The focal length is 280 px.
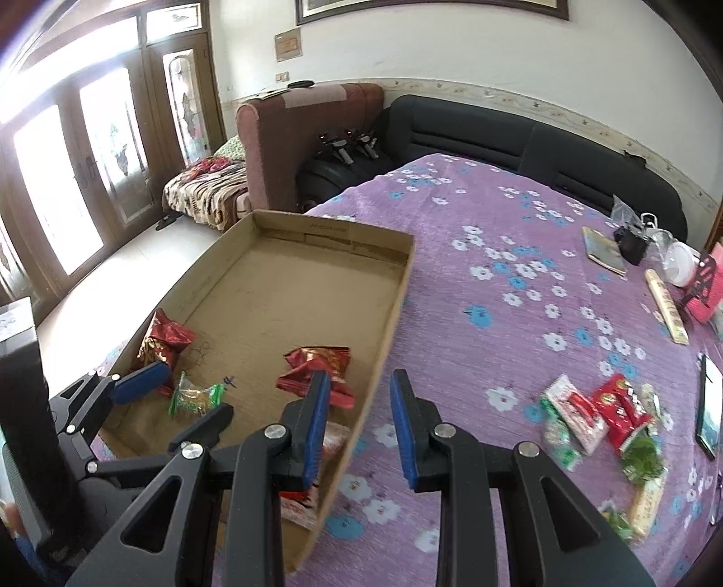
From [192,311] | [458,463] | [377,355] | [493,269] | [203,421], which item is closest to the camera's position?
[458,463]

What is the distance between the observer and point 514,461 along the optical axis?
61 mm

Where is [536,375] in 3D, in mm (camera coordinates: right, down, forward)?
(153, 62, 202)

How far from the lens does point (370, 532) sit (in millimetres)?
131

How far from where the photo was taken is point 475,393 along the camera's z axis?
198 mm

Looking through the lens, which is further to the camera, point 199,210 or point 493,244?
point 199,210

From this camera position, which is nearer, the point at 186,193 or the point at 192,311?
the point at 192,311

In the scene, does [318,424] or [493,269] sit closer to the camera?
[318,424]

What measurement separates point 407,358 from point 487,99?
65.73 inches

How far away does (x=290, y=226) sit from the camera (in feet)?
1.03

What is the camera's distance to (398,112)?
130.0cm

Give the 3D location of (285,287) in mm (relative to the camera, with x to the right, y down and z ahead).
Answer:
(-76, -18, 274)

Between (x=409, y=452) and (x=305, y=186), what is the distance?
1384mm

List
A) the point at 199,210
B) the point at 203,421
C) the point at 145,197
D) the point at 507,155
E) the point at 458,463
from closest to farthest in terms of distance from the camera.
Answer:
the point at 458,463 → the point at 203,421 → the point at 507,155 → the point at 199,210 → the point at 145,197

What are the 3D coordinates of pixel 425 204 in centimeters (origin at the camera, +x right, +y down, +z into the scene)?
(9.9, -15.6, 40.1)

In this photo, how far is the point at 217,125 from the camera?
7.598 feet

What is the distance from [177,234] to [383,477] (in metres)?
2.44

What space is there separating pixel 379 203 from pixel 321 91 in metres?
1.18

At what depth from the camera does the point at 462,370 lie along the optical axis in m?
0.21

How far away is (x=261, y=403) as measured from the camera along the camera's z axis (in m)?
0.19

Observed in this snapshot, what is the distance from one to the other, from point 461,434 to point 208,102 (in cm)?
343.5

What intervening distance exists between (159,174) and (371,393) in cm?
308.4

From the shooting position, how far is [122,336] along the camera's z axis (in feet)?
3.90
